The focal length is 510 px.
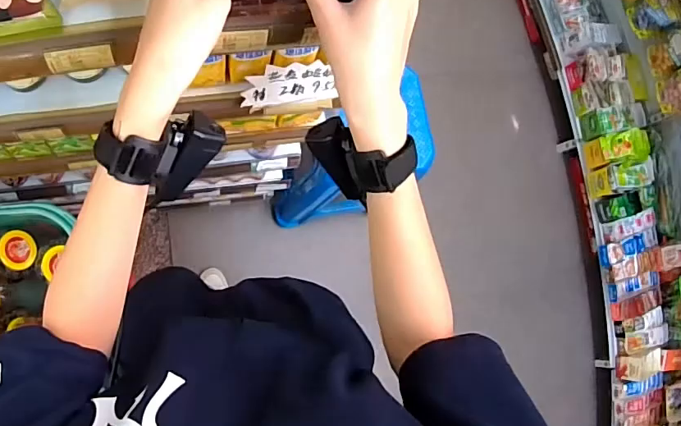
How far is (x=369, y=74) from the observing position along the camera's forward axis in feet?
1.164

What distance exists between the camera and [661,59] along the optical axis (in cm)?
141.8

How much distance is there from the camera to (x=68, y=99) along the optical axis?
1.646 ft

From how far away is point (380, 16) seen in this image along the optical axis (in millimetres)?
347

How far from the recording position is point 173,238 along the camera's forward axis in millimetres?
1465

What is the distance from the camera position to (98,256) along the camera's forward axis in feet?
1.133

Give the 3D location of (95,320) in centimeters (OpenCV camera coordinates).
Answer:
(-19.0, 9.1, 36.3)

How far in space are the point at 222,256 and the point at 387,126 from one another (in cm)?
118.5

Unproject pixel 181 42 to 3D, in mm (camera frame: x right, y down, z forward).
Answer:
(-102, -110, 302)

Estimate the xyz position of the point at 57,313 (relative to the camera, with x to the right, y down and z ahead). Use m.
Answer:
(-0.217, 0.086, 0.348)

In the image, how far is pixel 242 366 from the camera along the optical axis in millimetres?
355

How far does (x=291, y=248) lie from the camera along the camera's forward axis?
5.257 ft

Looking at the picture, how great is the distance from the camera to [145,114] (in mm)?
306
